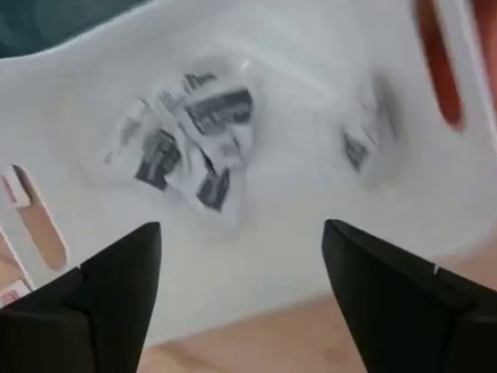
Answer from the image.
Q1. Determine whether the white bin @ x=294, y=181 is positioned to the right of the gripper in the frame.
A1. Yes.

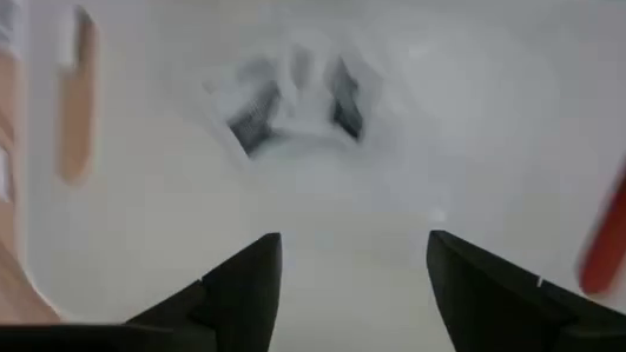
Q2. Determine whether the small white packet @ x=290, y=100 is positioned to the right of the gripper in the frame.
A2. No.

